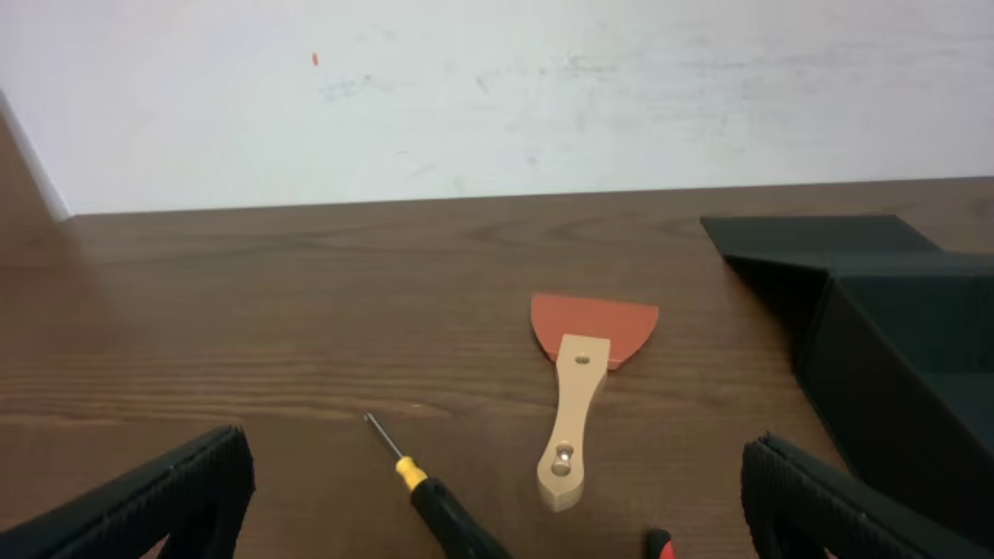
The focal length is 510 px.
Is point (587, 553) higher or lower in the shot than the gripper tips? Lower.
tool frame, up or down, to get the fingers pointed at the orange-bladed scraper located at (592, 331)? Down.
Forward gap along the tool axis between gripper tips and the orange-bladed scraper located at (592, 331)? Approximately 24.0 centimeters.
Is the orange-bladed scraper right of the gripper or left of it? Right.
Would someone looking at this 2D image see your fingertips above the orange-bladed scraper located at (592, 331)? No.
